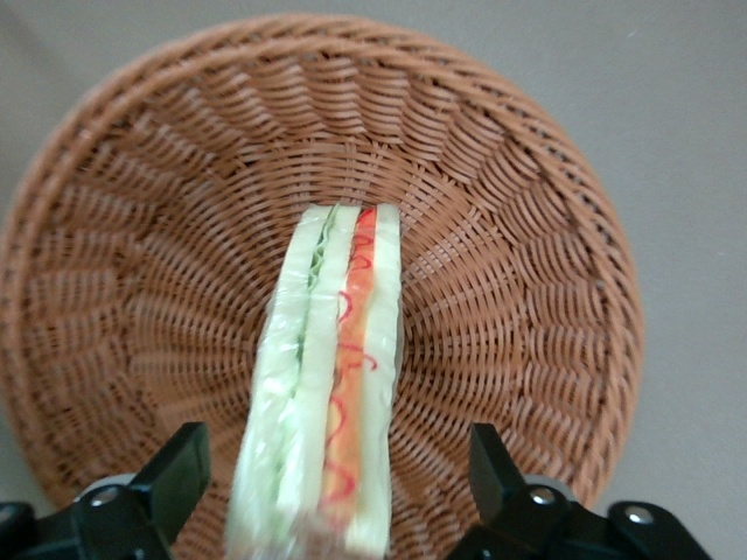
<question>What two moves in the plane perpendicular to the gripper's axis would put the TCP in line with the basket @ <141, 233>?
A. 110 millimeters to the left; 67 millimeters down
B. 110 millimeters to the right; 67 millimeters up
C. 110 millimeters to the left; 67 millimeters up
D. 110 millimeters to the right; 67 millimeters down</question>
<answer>C</answer>
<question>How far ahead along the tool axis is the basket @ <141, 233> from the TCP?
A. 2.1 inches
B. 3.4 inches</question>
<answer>B</answer>
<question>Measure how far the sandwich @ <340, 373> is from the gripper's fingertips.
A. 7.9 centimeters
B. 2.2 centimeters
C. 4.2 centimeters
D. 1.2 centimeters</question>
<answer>B</answer>
